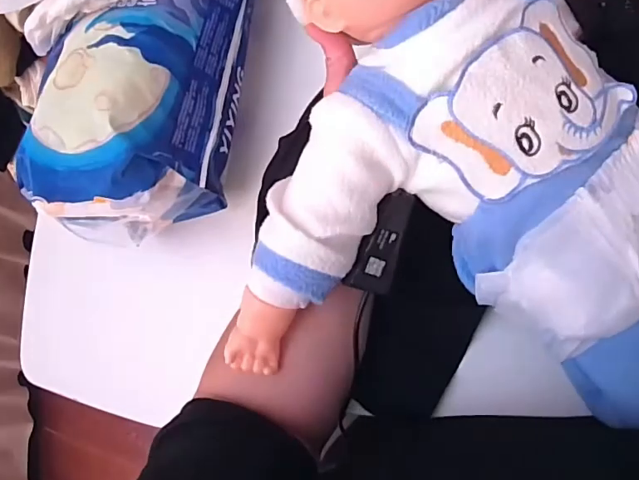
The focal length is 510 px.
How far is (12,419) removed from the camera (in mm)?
1336

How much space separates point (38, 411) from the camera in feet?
4.625

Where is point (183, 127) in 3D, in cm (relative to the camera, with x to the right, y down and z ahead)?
(-11.0, -8.6, 39.0)

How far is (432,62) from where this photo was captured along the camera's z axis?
273 mm

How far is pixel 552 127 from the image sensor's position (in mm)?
263

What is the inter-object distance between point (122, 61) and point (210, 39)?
0.086m

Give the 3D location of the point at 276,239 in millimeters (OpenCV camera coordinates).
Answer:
(-25, 0, 296)

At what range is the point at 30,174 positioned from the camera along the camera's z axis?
353mm

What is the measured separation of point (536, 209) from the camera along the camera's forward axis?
0.909 ft

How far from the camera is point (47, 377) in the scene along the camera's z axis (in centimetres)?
51.2

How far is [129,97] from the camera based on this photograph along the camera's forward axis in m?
0.355

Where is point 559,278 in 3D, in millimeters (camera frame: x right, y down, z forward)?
(141, 26, 280)

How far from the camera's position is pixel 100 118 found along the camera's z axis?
1.140 ft

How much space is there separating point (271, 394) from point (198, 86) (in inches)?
9.69
